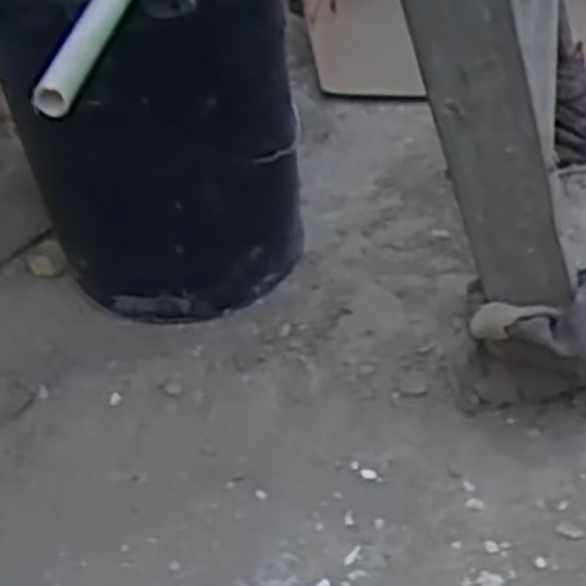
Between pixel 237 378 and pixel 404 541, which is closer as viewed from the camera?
pixel 404 541

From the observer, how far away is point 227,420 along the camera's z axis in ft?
2.84

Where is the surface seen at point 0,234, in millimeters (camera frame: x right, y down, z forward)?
(-320, -64, 1051)

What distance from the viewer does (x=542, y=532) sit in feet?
2.42

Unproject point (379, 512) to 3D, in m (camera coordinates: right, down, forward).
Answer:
(0.073, 0.184, 0.773)

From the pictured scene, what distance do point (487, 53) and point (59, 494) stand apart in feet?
1.69

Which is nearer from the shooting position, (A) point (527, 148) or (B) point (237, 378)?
(A) point (527, 148)

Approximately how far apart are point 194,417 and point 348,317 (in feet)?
0.61

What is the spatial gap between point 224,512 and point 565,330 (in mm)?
325

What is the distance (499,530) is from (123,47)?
490 millimetres

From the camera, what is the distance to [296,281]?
1000 mm

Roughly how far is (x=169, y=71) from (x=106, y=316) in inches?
12.55

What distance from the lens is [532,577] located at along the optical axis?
2.328 feet

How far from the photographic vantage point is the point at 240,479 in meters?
0.81

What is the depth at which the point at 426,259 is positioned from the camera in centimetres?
101.4

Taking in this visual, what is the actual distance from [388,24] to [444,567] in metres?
0.92

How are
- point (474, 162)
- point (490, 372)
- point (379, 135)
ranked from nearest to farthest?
1. point (474, 162)
2. point (490, 372)
3. point (379, 135)

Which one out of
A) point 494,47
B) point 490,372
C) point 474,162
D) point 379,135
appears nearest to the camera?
point 494,47

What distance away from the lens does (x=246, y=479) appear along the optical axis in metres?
0.81

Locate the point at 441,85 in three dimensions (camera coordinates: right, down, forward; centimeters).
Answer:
(10.6, -14.8, 66.4)

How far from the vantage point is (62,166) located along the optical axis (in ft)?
2.80

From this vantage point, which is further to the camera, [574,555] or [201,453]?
[201,453]

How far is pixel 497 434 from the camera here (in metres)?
0.81
